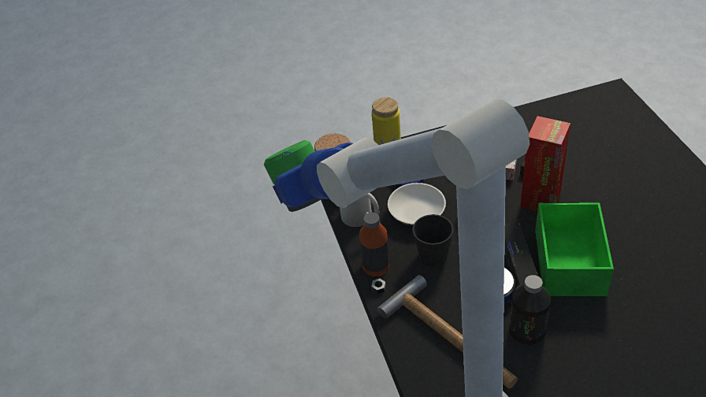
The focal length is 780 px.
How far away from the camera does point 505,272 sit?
151.1 cm

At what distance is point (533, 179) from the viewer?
1605 millimetres

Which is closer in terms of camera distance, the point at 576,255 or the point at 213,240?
the point at 576,255

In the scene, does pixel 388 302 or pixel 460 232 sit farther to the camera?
pixel 388 302

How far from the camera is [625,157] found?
1759 millimetres

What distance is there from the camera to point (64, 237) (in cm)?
276.5

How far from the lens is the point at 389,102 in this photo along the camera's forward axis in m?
1.743

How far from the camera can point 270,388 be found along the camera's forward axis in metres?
2.259

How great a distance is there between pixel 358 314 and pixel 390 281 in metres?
0.881

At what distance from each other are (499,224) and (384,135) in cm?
93.8

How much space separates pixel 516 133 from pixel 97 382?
190.9cm

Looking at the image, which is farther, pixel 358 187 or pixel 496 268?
pixel 358 187

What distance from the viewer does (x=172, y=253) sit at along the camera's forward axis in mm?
2668

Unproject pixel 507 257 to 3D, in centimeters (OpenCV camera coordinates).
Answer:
(31.0, 12.0, 156.7)

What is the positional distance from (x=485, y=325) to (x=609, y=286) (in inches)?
24.22

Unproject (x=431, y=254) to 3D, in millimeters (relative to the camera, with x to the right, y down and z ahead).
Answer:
(155, 112, 1545)

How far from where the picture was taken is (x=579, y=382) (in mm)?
1368
